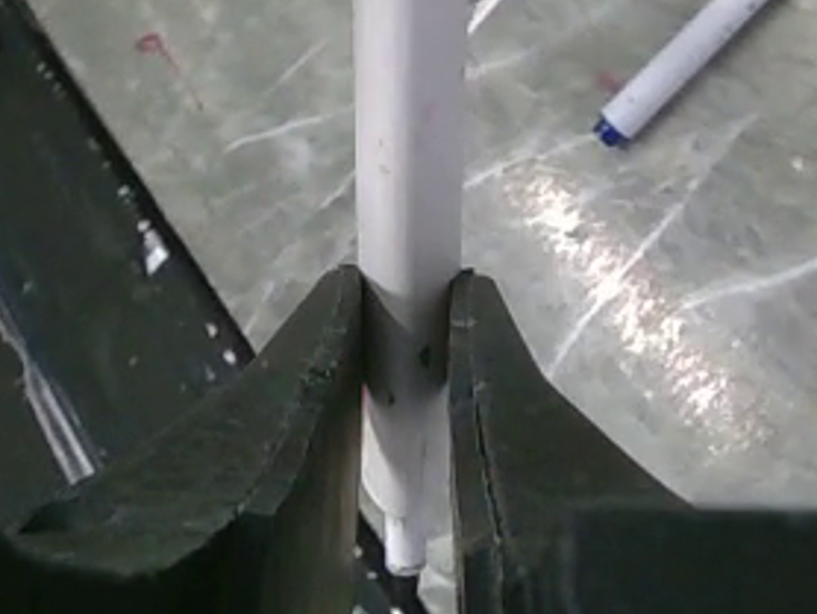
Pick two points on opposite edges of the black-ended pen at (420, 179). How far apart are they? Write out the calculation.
True size ≈ 1.2 cm
Edge pixels: (357, 179), (462, 179)
Apparent size = 462 - 357 = 105 px
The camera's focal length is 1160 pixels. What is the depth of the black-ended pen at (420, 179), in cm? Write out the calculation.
Distance = focal length * true size / apparent size = 1160 * 1.2 / 105 = 13.3 cm
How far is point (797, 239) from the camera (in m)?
0.265
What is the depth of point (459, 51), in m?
0.130
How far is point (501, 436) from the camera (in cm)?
8.9
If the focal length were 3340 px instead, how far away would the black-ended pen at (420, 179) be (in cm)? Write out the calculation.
Distance = focal length * true size / apparent size = 3340 * 1.2 / 105 = 38.2 cm
